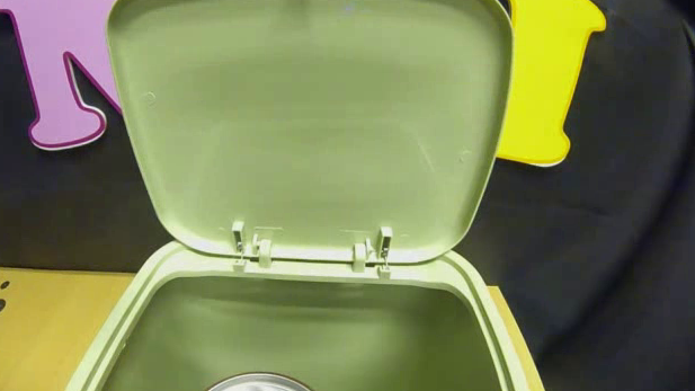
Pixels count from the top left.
Which is closer: pixel [146, 73], pixel [473, 148]? pixel [146, 73]
Pixel [295, 302] — depth (m)? 0.235
Guess how far pixel [259, 45] is from the lens. (in m) 0.150
Looking at this photo, what's the depth of pixel [206, 371] (m)? 0.242
